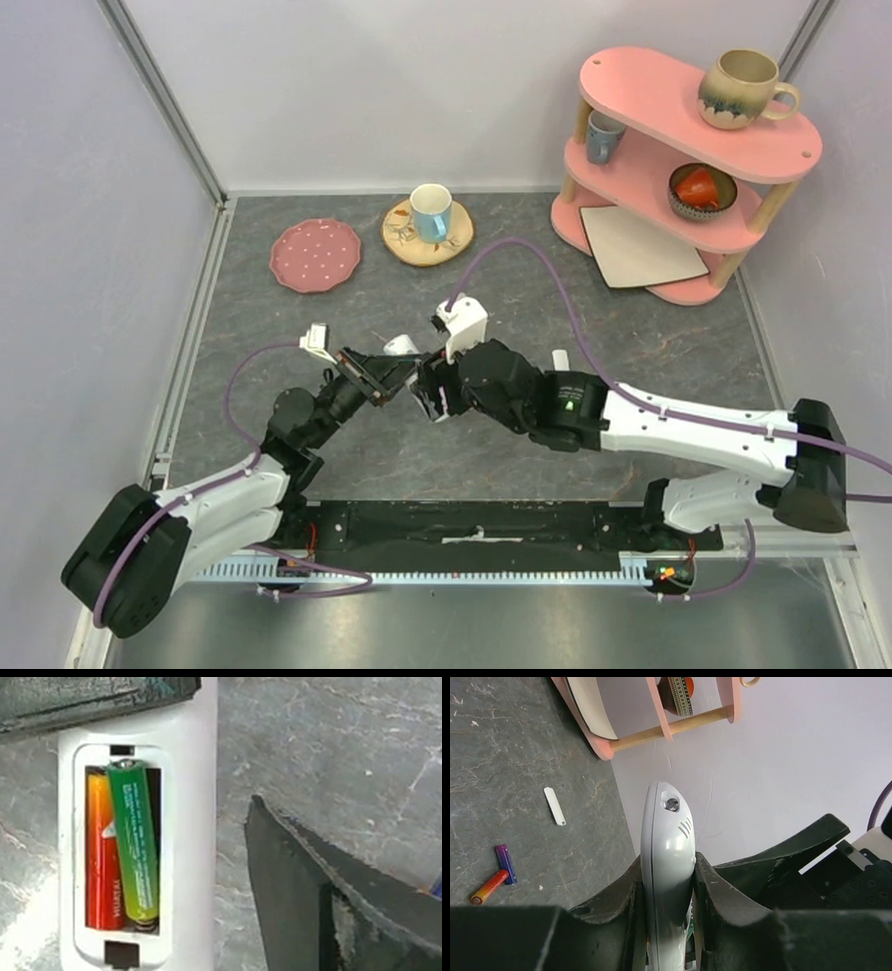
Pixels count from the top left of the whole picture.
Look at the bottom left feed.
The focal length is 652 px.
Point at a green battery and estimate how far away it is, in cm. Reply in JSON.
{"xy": [135, 842], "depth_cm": 17.1}
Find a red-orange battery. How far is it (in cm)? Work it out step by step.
Position in the image: (100, 859)
Edge pixels: (105, 771), (105, 930)
Size in the image = 930 − 771 = 159 px
Physical size ≈ 4.4 cm
Distance from the camera = focal length × physical size ÷ size in the image = 652 × 4.4 ÷ 159 = 18.0 cm
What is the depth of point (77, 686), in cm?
16.6
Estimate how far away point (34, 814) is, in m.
0.38
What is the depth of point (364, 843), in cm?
34.0
